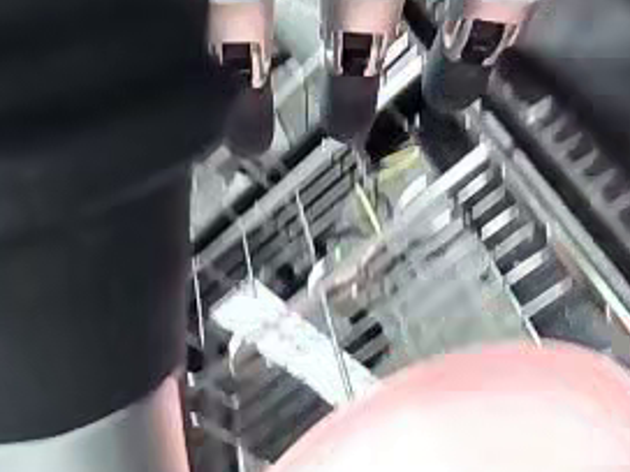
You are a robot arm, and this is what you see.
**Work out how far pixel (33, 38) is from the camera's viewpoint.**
~4.7 centimeters

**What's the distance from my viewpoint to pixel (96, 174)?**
~5.1 centimeters

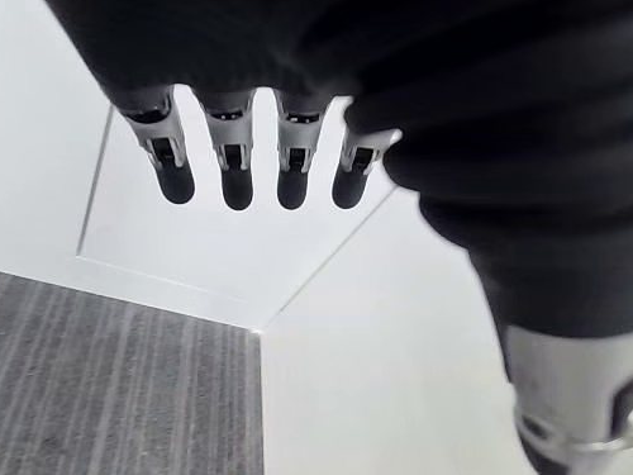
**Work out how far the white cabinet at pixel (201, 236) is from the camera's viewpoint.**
~60.2 centimeters

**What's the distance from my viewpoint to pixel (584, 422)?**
~10.9 centimeters

